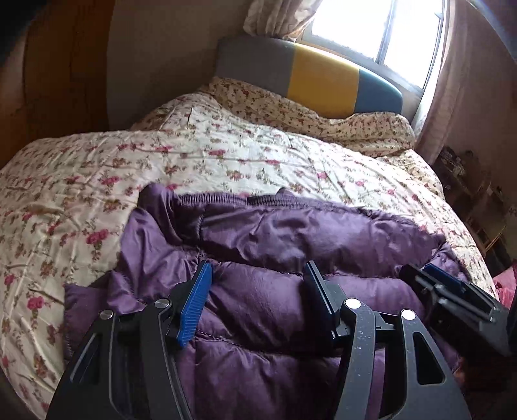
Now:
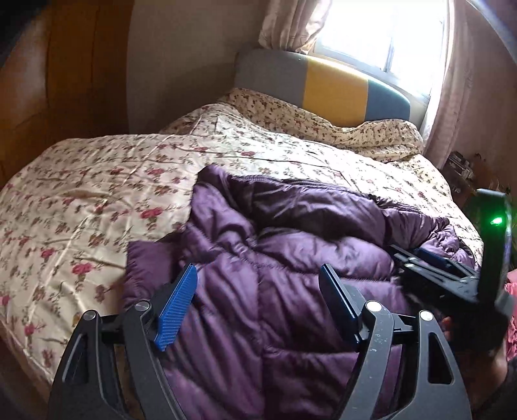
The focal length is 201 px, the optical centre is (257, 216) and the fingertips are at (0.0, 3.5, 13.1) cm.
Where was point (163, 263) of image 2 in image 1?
[89, 316]
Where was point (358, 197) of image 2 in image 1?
[344, 214]
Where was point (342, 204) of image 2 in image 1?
[322, 225]
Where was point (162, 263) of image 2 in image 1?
[88, 316]
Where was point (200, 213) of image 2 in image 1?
[129, 253]
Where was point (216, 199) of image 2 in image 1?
[150, 233]
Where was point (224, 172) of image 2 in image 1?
[168, 192]
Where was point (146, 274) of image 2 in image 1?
[74, 330]
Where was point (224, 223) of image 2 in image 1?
[154, 268]
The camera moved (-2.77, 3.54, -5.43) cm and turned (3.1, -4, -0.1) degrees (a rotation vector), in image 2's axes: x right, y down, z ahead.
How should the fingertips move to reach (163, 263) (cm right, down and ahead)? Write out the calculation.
In image 1: (89, 316)
Lens distortion: too large to triangulate
Estimated depth ≈ 14.3 cm
Right of the camera ≈ -7.4 cm
Down from the camera ≈ 3.7 cm
Offset = (right, down, depth) - fingertips = (-7.4, 3.7, 14.3) - (0.0, 3.5, 13.1) = (-7.4, 0.2, 1.2) cm
Between the fingers? no
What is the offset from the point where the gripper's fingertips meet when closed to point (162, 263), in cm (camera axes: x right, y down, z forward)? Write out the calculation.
In image 1: (88, 316)
Lens distortion: too large to triangulate
Estimated depth ≈ 14.2 cm
Right of the camera ≈ -7.5 cm
Down from the camera ≈ 3.7 cm
Offset = (right, down, depth) - fingertips = (-7.5, 3.7, 14.2) - (0.0, 3.5, 13.1) = (-7.5, 0.2, 1.1) cm
Between the fingers? no
